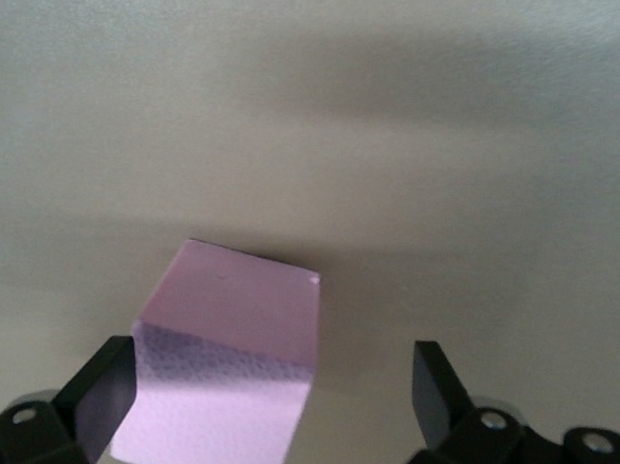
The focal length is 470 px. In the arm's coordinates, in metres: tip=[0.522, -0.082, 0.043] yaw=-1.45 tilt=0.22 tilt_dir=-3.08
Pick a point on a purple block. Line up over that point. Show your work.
Purple block: at (225, 328)
Spot straight below the gripper: (275, 365)
Offset right in the picture ≈ -0.015 m
Offset up in the picture ≈ 0.017 m
Picture right, in the arm's axes = (cos(yaw), sin(yaw)) = (cos(-1.45), sin(-1.45)) = (0.121, -0.993)
Picture up, in the arm's axes = (-sin(yaw), cos(yaw)) = (0.993, 0.121)
Move = offset right × picture right + offset up × picture up = -0.015 × (0.121, -0.993) + 0.017 × (0.993, 0.121) = (0.015, 0.017) m
Goal = tip + move = (0.522, -0.082) + (0.015, 0.017) = (0.537, -0.065) m
Distance to move = √(0.015² + 0.017²) = 0.023 m
Lined up before moving (within 0.02 m)? 0.023 ≥ 0.02, so no
